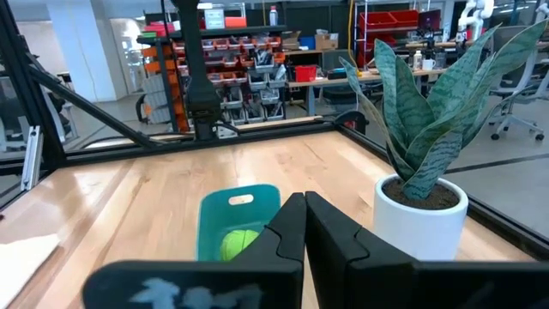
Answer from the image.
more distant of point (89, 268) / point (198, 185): point (198, 185)
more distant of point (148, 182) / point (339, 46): point (339, 46)
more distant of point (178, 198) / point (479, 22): point (479, 22)
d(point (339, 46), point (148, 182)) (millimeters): 3668
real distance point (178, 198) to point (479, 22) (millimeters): 3465
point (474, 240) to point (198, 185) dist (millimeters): 440
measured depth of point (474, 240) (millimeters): 336
